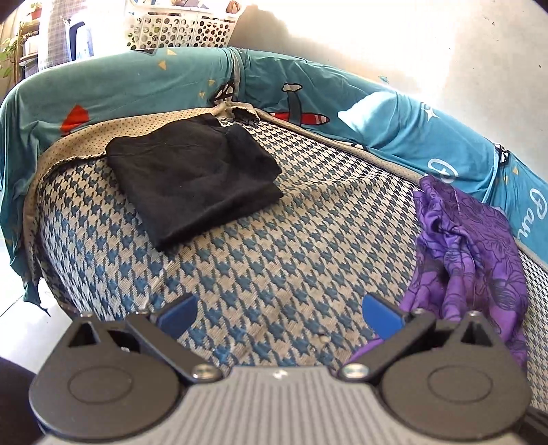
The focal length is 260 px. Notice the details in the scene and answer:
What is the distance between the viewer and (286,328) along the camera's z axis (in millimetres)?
207

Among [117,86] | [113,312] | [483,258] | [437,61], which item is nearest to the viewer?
[113,312]

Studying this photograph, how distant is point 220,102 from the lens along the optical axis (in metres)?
0.575

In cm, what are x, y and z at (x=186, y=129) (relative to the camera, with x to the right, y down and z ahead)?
(-14.1, -16.0, 34.2)

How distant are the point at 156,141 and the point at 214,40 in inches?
17.51

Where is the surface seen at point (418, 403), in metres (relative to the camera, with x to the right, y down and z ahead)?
(0.033, 0.040, 0.044)

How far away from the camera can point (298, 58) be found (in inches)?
21.02

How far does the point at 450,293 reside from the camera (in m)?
0.232

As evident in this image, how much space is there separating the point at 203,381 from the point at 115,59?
1.611 ft

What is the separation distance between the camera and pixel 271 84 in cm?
56.4

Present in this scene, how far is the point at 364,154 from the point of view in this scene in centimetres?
50.6

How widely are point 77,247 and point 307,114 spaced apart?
548 millimetres

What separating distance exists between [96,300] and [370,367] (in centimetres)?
25.4

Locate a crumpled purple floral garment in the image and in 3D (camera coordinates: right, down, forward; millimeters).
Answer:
[470,246], at (251, 14, 269)

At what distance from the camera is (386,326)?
102mm

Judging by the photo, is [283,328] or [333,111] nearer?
[283,328]

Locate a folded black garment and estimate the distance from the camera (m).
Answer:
(195,177), 0.294 m

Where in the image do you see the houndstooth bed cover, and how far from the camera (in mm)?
[274,246], 272 mm

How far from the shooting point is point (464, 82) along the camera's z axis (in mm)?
421

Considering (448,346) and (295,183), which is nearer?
(448,346)
